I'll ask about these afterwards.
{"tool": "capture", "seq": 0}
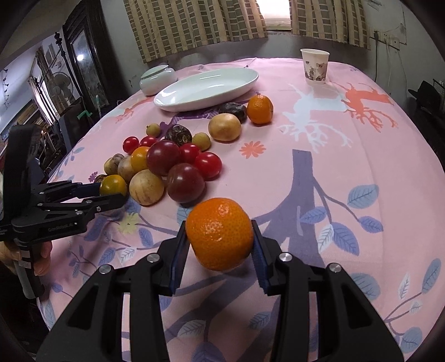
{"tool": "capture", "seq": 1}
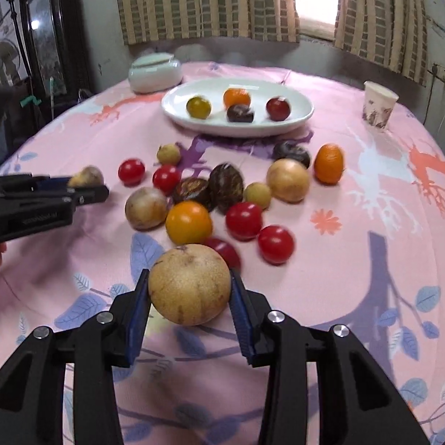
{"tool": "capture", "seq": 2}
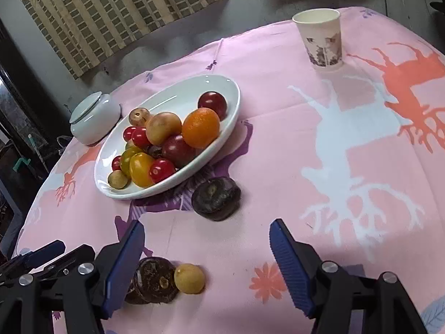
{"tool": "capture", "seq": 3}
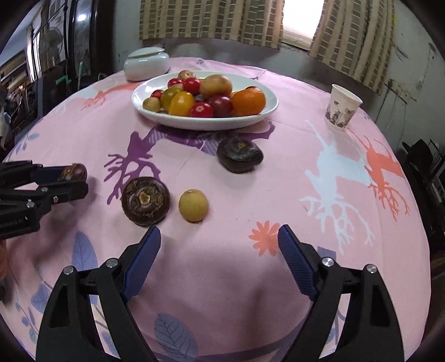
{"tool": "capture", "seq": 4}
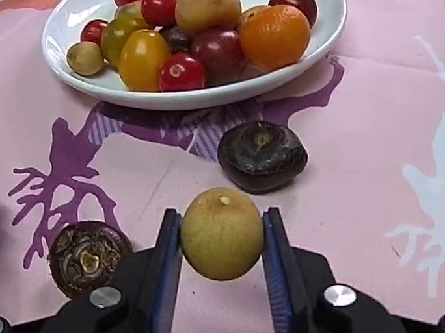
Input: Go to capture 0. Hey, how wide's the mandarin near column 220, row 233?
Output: About 3.7 cm.
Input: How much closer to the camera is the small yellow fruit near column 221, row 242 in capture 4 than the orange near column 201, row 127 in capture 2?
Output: 12.1 cm.
